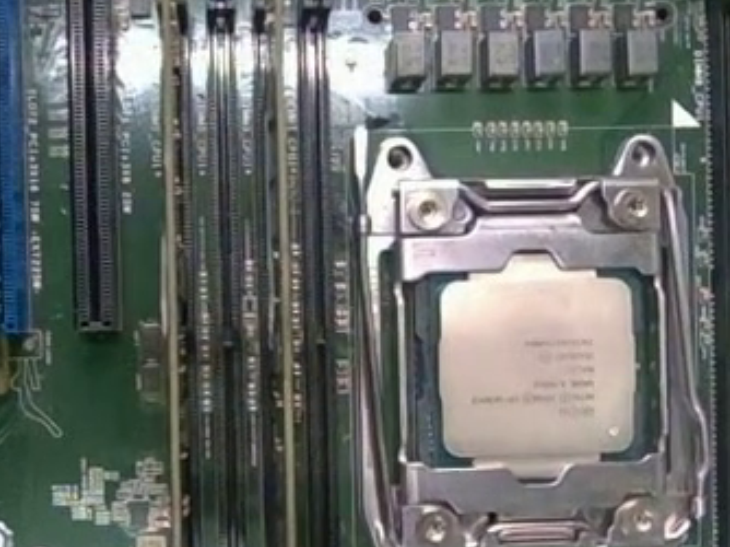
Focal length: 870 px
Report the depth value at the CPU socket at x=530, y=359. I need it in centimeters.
roughly 19.4 cm
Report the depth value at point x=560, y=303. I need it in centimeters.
roughly 19.6 cm
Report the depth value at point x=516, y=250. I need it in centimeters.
roughly 19.6 cm
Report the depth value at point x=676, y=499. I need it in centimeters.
roughly 20.1 cm
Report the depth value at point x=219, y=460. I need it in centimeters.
roughly 18.8 cm
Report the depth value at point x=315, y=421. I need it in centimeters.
roughly 19.2 cm
